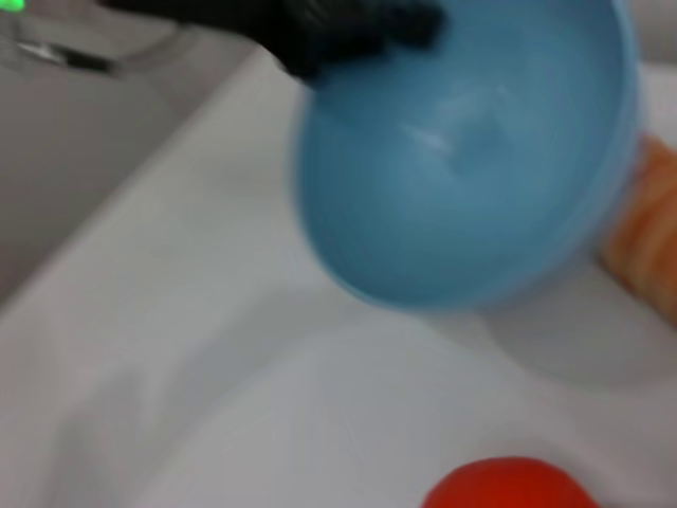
depth gap the spot at pixel (239, 187) vs the spot at pixel (275, 356)	0.152 m
the spot at pixel (207, 243) observed depth	0.518 m
the spot at pixel (657, 389) or the spot at pixel (194, 264) in front	The spot at pixel (657, 389)
depth reading for the spot at pixel (26, 469)	0.455 m
the spot at pixel (304, 396) observed depth	0.362 m
real distance the spot at pixel (275, 356) to the spot at pixel (207, 243)	0.158 m
